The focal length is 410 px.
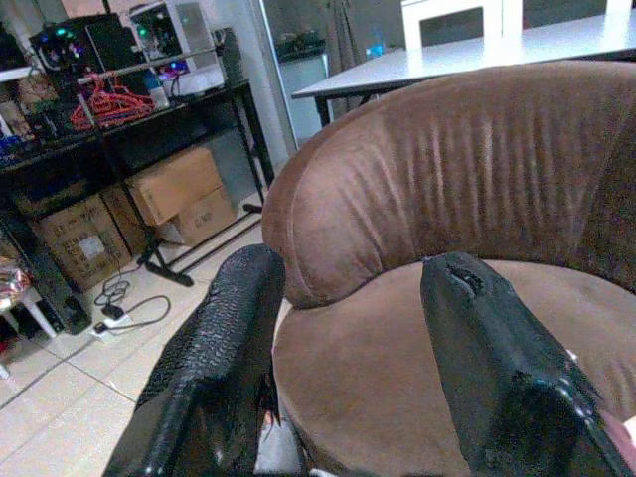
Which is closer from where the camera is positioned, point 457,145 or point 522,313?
point 522,313

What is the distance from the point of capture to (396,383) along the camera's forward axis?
0.610 m

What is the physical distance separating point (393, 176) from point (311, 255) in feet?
0.824

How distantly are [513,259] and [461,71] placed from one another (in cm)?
46.0

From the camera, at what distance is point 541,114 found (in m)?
0.764

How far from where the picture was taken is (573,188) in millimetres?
740

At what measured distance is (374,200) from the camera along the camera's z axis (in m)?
0.867

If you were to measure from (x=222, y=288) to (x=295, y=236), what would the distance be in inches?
28.23

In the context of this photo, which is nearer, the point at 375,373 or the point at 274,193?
the point at 375,373

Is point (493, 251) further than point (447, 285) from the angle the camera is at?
Yes

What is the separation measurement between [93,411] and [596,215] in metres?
1.468

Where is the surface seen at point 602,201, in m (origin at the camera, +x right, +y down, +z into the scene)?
(0.495, -0.062, 0.707)

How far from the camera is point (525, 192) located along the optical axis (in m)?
0.789

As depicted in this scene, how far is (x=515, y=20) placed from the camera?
137.8 centimetres

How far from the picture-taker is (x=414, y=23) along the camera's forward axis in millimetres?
1560

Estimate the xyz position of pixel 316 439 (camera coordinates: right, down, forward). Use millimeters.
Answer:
(-8, 312, 617)

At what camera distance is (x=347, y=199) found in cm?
84.4

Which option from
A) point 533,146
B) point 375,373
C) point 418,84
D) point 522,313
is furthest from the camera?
point 418,84

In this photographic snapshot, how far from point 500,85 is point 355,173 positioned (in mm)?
340

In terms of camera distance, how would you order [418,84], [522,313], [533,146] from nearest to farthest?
[522,313] < [533,146] < [418,84]

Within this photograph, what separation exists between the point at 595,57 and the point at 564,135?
0.709 ft

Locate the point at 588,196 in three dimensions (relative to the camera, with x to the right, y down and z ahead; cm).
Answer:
(48.3, -7.3, 72.6)

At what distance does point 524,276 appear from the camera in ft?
2.569
